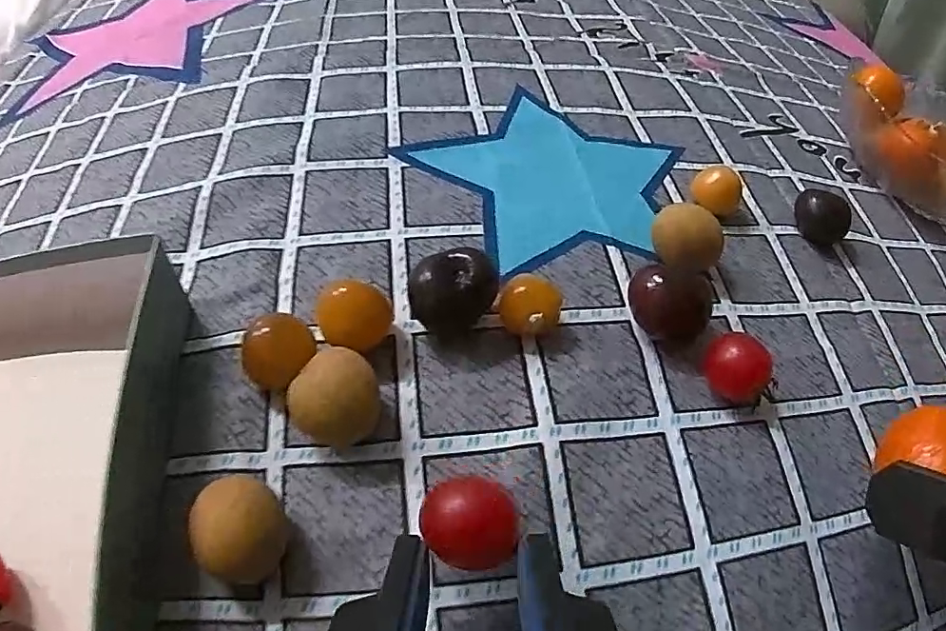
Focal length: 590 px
> Numbering them 1 and 2 from the right in this photo, which gets number 1, the red cherry tomato at pixel x=470, y=522 or the orange at pixel x=935, y=436?
The orange
> Which direction of camera yaw, left or right, would bring the orange at pixel x=935, y=436 closer to the middle of the image?
Right
